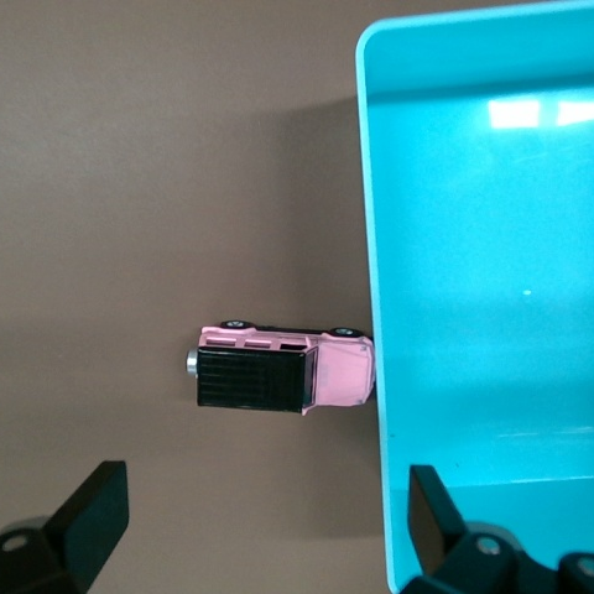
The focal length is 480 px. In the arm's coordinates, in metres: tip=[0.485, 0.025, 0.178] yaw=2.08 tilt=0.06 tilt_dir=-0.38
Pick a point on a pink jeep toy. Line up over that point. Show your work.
Pink jeep toy: at (246, 365)
Spot straight below the gripper: (294, 362)
Gap right in the picture ≈ -0.029 m
Gap up in the picture ≈ -0.003 m
Picture right, in the arm's axes = (cos(yaw), sin(yaw)) = (cos(2.08), sin(2.08)) = (-0.487, 0.873)
Picture up, in the arm's axes = (-sin(yaw), cos(yaw)) = (-0.873, -0.487)
Move = gap right * picture right + gap up * picture up = -0.029 * (-0.487, 0.873) + (-0.003) * (-0.873, -0.487) = (0.017, -0.024) m
New position = tip + move = (0.485, 0.025) + (0.017, -0.024) = (0.502, 0.001) m
Distance to move = sqrt(0.017^2 + (-0.024)^2) = 0.029 m
Lined up before the move (within 0.02 m)? 0.029 >= 0.02, so no
